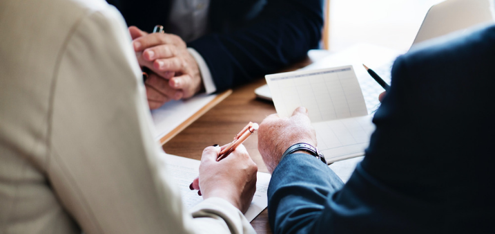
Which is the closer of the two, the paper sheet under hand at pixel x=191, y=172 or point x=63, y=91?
The closer one is point x=63, y=91.

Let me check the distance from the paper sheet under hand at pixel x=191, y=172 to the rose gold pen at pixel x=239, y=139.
Around 0.093 meters.

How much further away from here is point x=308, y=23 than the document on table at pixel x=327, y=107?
Roughly 0.347 meters.

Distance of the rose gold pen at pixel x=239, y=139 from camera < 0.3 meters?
nope

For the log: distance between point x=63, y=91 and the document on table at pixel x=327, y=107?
0.537 meters or so.

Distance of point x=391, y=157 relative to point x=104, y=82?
Close to 0.275 meters.

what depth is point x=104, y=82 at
That's 0.415 meters.

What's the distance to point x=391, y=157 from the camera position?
Estimated at 0.464 meters.

